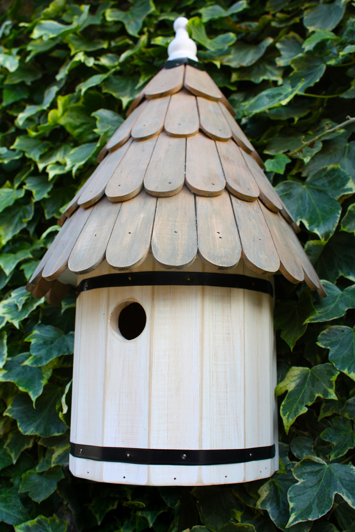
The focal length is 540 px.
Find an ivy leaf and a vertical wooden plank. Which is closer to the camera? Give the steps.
Ivy leaf: at (305, 390), depth ≈ 51.6 cm
Vertical wooden plank: at (175, 377), depth ≈ 44.8 cm
Comparison: 44.8 < 51.6
Closer: vertical wooden plank
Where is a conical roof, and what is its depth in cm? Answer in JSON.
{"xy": [176, 192], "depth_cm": 46.6}
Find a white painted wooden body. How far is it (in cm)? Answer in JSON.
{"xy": [175, 378], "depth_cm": 44.8}
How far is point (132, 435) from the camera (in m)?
0.448
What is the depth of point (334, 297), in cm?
54.4
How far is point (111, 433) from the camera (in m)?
0.455
